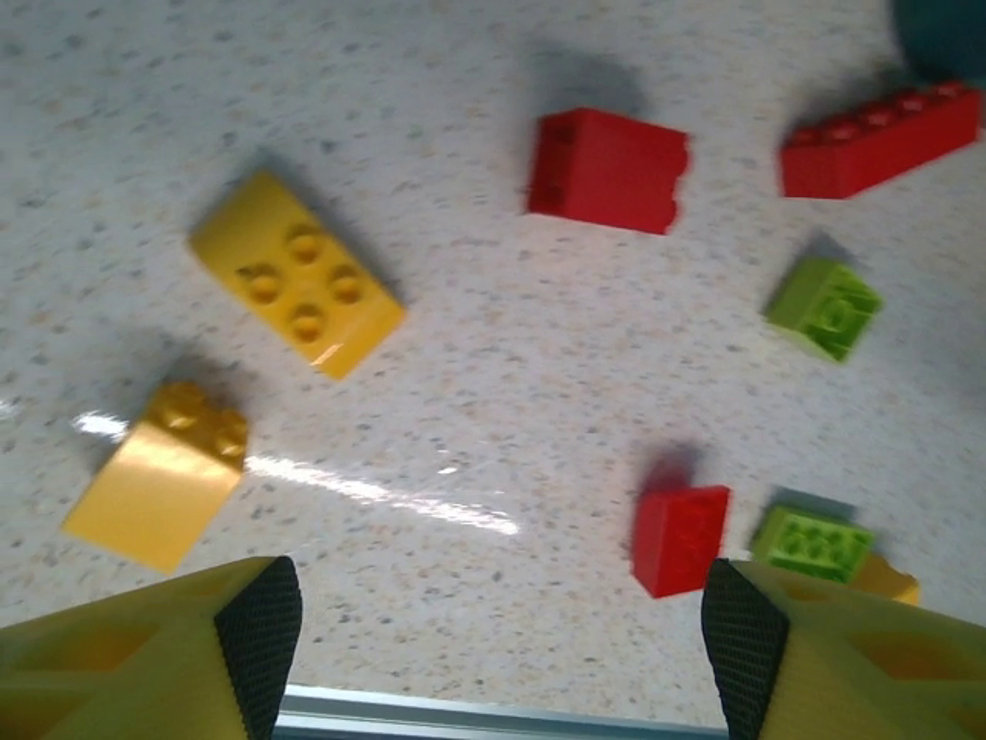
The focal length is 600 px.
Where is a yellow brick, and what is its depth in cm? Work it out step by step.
Position in the image: (296, 295)
Edge pixels: (221, 202), (370, 352)
Size in pixels = sqrt((370 - 221)^2 + (352 - 202)^2) = 211 px
True size ≈ 6.0 cm
Distance = focal length * true size / size in pixels = 600 * 6.0 / 211 = 17.1 cm
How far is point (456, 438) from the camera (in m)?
0.224
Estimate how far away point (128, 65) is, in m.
0.159
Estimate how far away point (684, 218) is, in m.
0.226
